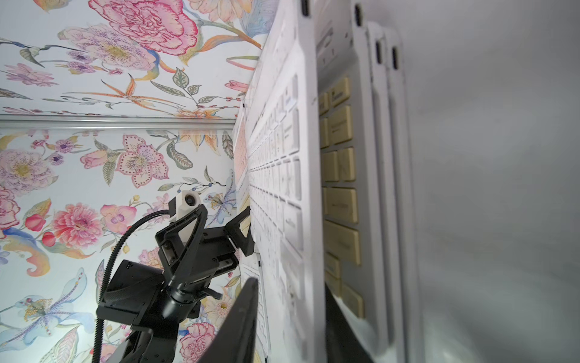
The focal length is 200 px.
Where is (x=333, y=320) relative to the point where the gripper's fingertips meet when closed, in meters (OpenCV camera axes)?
(0.016, -0.005, -0.027)

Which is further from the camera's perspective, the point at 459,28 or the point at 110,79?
the point at 110,79

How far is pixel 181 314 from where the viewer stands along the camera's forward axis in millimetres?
293

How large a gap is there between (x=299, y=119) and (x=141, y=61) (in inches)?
17.80

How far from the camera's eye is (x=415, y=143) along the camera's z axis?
0.256 ft

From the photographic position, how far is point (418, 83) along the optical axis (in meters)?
0.08

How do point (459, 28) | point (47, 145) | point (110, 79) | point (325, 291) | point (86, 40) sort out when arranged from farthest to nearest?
1. point (47, 145)
2. point (110, 79)
3. point (86, 40)
4. point (325, 291)
5. point (459, 28)

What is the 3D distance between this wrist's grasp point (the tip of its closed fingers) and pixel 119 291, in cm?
28.7

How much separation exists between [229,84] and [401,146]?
480 mm

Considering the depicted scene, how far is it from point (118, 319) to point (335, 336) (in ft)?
1.08

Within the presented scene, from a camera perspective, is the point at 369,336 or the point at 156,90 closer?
the point at 369,336

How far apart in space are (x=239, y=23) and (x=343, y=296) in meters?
0.35

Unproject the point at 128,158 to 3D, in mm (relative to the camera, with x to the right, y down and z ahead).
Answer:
(-510, -47, 666)

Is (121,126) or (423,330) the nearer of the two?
(423,330)

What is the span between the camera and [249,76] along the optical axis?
449 mm

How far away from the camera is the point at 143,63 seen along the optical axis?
0.39 meters

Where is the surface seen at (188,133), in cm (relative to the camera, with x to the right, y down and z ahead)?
(-34.1, -13.8, 72.9)

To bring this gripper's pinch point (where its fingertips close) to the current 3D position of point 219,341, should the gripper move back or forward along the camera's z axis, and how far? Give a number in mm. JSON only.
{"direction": "back", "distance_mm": 35}

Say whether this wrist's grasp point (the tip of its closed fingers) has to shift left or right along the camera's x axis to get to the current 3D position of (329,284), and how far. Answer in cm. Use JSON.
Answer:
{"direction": "right", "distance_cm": 2.2}

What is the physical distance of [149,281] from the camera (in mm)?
287

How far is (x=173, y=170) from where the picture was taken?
711 millimetres

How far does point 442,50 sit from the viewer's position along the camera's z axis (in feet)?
0.22

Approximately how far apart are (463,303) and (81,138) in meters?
0.89

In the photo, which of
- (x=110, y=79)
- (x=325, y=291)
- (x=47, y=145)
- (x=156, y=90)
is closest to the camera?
(x=325, y=291)

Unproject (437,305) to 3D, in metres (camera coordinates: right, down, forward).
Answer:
(0.056, 0.045, 0.074)

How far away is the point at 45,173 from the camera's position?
59.6 centimetres

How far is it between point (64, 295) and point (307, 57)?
935mm
